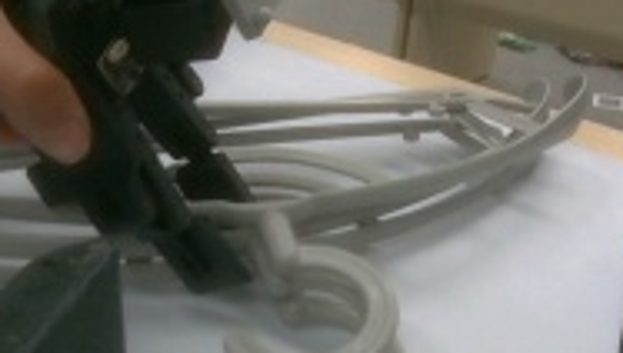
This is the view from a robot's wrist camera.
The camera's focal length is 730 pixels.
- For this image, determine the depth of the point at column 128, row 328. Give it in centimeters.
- About 29.0 cm from the camera.
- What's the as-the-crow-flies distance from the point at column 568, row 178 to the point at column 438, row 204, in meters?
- About 0.106 m, straight-line.
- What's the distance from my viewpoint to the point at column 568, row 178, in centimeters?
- It's about 42.5 cm away.
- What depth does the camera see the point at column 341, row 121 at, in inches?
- That's 18.0 in.
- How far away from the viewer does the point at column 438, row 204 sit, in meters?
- Maybe 0.365 m.
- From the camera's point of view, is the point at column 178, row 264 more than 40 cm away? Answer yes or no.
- no
